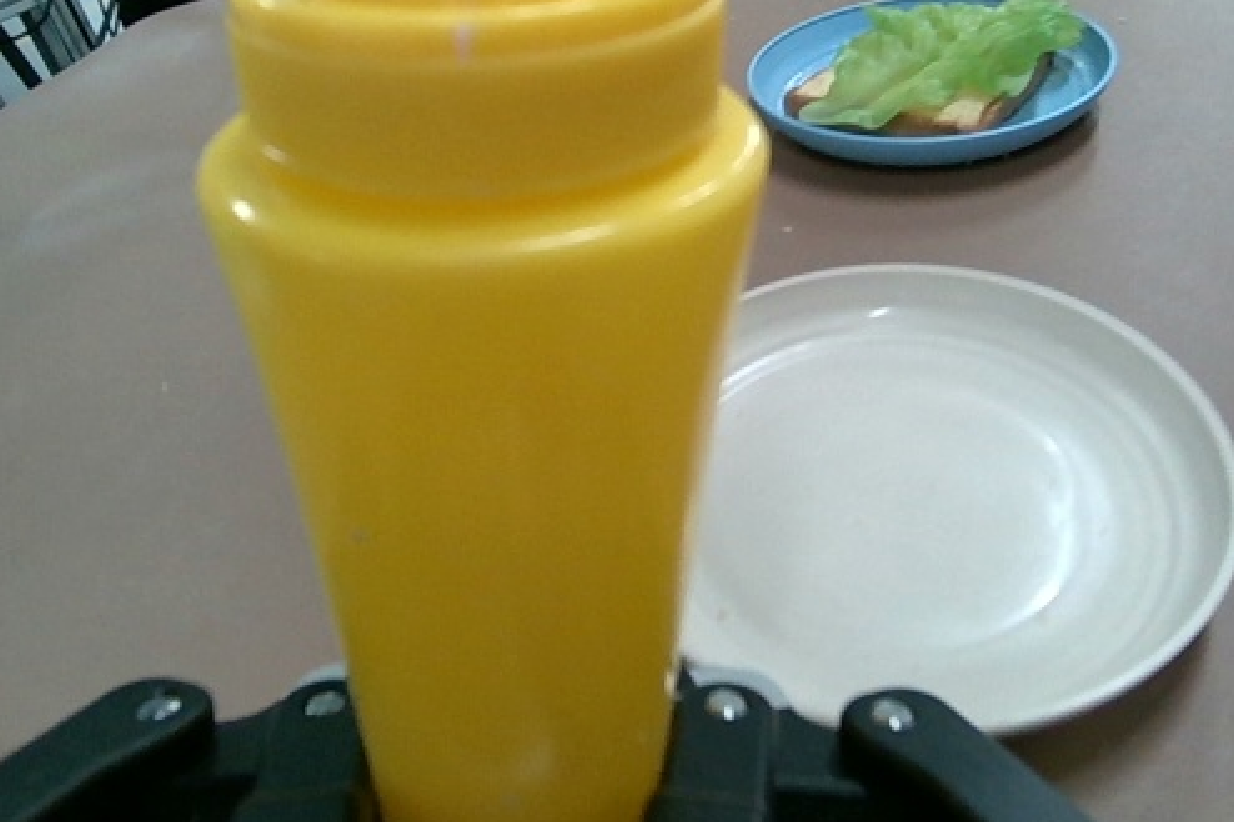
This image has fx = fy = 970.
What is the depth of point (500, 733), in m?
0.098
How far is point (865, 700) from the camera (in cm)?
11.0
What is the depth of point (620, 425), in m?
0.085
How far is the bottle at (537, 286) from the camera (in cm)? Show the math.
Actual size ≈ 4.5 cm
Endpoints: (216, 240), (730, 315)
Size in pixels = sqrt((730 - 216)^2 + (315 - 240)^2) = 519 px
Distance = focal length * actual size / size in pixels = 970 * 4.5 / 519 = 8.4 cm
